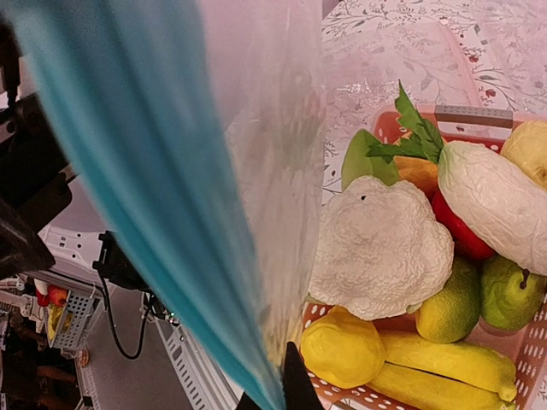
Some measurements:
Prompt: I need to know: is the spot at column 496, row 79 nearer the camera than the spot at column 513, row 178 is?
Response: Nope.

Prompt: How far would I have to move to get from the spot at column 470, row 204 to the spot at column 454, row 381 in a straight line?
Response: 159 mm.

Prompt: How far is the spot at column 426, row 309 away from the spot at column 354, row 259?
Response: 84 mm.

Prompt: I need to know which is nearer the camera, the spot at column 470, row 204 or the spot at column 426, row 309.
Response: The spot at column 470, row 204.

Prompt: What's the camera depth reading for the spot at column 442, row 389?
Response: 186 mm.

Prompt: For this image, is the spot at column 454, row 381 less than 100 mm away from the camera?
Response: Nope.

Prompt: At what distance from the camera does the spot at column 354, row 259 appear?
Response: 180 mm.

